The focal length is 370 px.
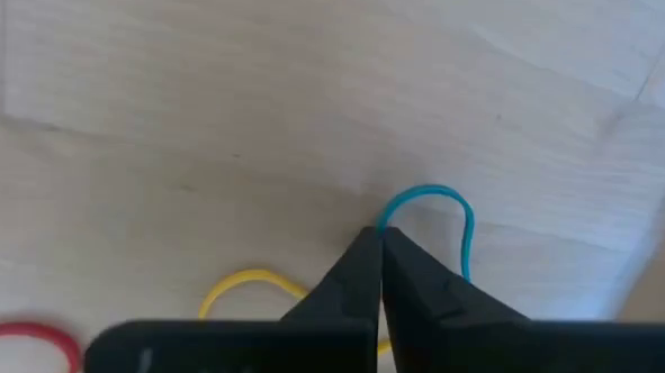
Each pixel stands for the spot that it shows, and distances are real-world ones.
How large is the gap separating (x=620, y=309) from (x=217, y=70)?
6.03 inches

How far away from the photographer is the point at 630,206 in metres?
0.11

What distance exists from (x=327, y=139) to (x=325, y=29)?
0.97 inches

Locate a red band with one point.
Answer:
[27, 336]

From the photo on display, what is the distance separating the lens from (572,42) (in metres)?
0.09

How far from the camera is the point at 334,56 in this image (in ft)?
0.27

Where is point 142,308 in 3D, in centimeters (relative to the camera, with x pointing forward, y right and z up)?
(9.7, -5.1, -3.3)

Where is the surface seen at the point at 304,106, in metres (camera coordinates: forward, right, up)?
(0.085, -0.006, 0.019)

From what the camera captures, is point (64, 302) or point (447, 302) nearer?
point (447, 302)

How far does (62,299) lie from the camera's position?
93 millimetres

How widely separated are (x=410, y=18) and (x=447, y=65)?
1.4cm

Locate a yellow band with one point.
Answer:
[246,285]

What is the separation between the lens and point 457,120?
92 millimetres

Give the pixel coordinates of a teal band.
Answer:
[446,212]

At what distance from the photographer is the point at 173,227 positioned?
91 millimetres

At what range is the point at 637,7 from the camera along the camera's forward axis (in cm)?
8.9

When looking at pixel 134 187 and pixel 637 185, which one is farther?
pixel 637 185

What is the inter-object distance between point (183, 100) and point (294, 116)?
0.96 inches

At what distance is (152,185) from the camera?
0.09 meters

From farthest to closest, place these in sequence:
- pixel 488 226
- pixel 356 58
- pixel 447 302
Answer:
pixel 488 226 > pixel 356 58 > pixel 447 302
